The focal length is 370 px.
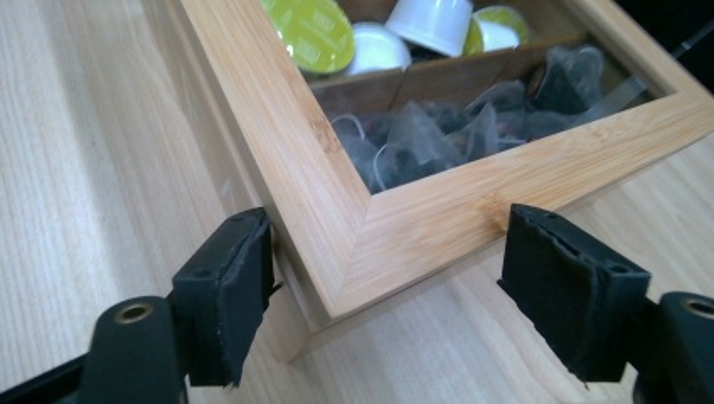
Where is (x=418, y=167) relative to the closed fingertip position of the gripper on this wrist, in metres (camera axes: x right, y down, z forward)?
(0.015, -0.020, 0.029)

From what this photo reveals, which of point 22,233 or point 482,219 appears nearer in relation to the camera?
point 482,219

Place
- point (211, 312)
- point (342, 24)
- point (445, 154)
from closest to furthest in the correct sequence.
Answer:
1. point (211, 312)
2. point (445, 154)
3. point (342, 24)

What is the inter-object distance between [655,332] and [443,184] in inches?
2.25

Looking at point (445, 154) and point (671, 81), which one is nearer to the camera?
point (445, 154)

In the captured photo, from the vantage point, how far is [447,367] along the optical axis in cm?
17.2

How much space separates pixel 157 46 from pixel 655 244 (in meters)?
0.35

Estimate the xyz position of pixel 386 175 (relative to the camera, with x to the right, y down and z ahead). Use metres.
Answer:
(0.011, -0.009, 0.133)

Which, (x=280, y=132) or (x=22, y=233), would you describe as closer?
(x=280, y=132)

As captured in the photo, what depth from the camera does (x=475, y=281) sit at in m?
0.20

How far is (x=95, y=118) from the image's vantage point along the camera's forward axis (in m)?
0.19

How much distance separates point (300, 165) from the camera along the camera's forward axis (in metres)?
0.09

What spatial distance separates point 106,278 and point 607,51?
28.2 centimetres

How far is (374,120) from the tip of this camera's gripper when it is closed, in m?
0.06

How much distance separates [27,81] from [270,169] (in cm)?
18.6

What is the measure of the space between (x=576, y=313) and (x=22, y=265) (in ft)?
0.64

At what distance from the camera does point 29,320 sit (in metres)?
0.14

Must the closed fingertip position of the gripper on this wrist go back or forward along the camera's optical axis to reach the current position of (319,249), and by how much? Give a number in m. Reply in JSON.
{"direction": "back", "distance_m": 0.029}

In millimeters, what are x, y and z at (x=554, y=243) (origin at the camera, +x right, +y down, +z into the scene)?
(42, 9, 77)

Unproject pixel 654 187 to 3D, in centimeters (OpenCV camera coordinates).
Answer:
(22.7, -1.1, 27.7)

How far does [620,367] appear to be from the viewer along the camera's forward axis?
0.07 m

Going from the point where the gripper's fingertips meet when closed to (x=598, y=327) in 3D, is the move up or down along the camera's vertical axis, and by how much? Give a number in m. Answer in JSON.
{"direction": "down", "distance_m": 0.017}

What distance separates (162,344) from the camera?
0.06 meters

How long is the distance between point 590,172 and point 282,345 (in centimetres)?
14.1

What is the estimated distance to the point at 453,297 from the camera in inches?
7.50

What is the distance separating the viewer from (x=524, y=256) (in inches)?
3.44

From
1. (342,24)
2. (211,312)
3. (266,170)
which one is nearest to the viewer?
(211,312)
